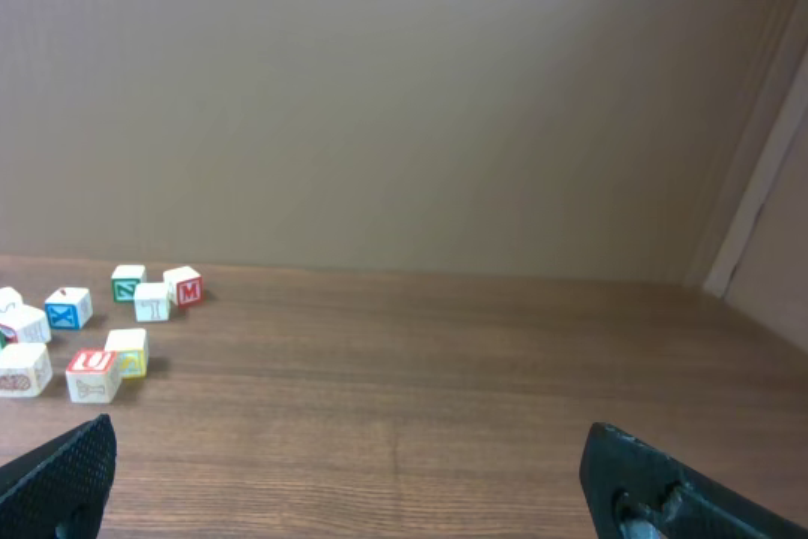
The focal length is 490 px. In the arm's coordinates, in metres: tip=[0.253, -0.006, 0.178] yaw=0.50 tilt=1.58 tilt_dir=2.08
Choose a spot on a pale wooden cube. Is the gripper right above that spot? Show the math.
Pale wooden cube: pixel (21, 373)
Spot straight below the gripper: below the picture
Error right in the picture: about -0.240 m
Error up in the picture: about 0.229 m
Picture right, in the arm's axes = (cos(yaw), sin(yaw)) = (cos(0.50), sin(0.50)) = (0.878, 0.479)
Picture up, in the arm's axes = (-sin(yaw), cos(yaw)) = (-0.479, 0.878)
Move = error right * picture right + error up * picture up = -0.240 * (0.878, 0.479) + 0.229 * (-0.479, 0.878) = (-0.320, 0.086) m
Goal = tip + move = (0.253, -0.006) + (-0.320, 0.086) = (-0.067, 0.080) m
Distance to move = sqrt((-0.320)^2 + 0.086^2) = 0.331 m
Lined up (within 0.02 m)? 0.331 >= 0.02, so no
